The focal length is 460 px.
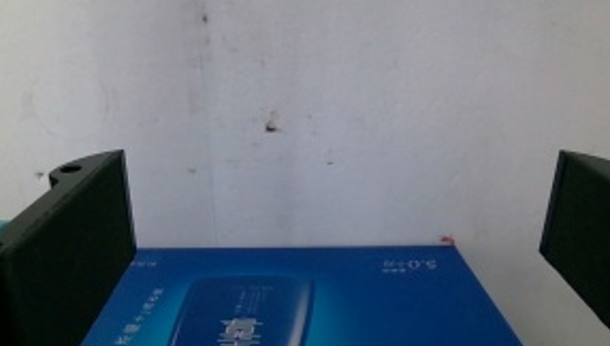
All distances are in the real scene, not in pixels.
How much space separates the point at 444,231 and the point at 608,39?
0.487ft

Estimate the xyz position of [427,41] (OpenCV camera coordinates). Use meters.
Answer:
(0.072, -0.077, 0.271)

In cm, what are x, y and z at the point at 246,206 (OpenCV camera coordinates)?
(-3.8, 2.1, 29.8)

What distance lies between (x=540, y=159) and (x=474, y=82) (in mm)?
65

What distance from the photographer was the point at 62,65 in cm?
27.8

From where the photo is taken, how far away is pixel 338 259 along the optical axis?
284mm

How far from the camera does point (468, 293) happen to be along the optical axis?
240 mm

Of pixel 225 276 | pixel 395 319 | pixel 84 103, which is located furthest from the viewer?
pixel 84 103

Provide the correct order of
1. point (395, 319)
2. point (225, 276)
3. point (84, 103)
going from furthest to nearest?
point (84, 103)
point (225, 276)
point (395, 319)

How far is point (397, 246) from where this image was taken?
30.0 centimetres

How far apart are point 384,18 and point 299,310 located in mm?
170

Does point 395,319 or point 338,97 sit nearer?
point 395,319

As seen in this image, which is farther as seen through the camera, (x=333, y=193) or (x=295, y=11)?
(x=333, y=193)

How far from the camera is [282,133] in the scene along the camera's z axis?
0.286 metres

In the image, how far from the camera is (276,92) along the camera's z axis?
0.919ft

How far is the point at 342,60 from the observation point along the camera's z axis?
10.82 inches

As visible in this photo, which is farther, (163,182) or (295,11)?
(163,182)

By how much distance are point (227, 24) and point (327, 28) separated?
0.059 metres

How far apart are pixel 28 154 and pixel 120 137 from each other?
0.204ft

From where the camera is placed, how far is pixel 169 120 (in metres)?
0.285

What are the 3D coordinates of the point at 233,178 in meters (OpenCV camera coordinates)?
(-0.045, 0.003, 0.293)

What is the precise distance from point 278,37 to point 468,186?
5.87 inches

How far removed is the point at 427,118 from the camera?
28.2cm
